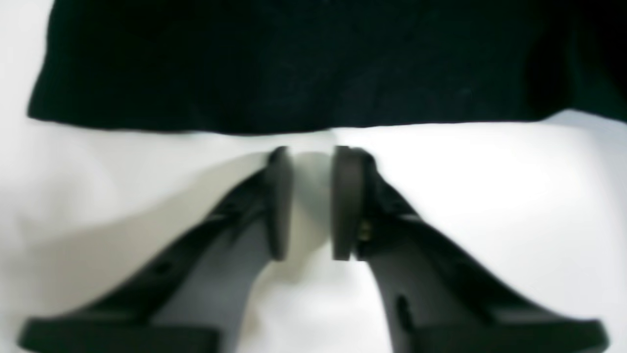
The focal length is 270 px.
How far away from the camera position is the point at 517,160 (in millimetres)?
123

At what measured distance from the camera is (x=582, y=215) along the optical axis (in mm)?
121

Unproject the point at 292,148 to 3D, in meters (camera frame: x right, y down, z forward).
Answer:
(-0.012, -0.014, 0.122)

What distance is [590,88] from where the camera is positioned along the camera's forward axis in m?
0.123

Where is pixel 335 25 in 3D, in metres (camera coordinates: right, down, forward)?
(0.008, -0.072, 0.124)

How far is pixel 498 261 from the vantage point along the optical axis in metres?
0.120

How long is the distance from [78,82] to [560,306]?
0.791 feet

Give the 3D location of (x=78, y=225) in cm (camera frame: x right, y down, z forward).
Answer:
(-10.3, 2.0, 11.2)

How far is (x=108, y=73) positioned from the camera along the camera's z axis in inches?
4.71

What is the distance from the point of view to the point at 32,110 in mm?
116

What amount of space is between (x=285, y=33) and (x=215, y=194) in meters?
0.080

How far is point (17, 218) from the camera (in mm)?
111

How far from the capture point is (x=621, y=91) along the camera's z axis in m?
0.122

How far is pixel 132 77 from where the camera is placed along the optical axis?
120mm

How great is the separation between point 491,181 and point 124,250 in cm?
16.5

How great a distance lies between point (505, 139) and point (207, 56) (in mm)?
144

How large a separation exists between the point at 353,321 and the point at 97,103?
15.0 centimetres

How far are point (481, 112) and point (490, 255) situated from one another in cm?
6.6
